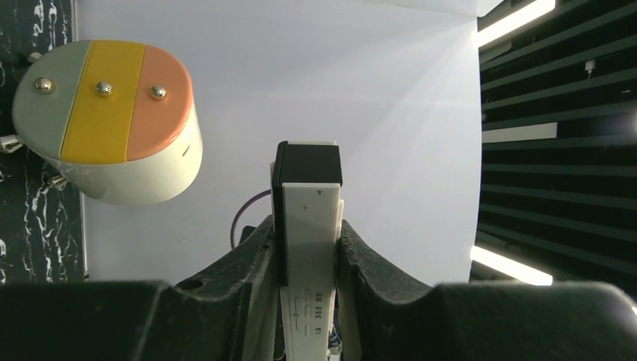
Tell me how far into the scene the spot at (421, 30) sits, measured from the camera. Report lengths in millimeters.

833 millimeters

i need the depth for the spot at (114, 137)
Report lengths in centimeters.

45.3 centimeters

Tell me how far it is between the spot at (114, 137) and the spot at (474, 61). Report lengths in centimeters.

86.0 centimeters

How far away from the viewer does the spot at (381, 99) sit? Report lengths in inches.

32.5 inches

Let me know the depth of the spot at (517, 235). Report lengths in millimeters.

2127 millimeters

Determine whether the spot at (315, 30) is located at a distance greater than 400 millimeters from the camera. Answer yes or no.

yes

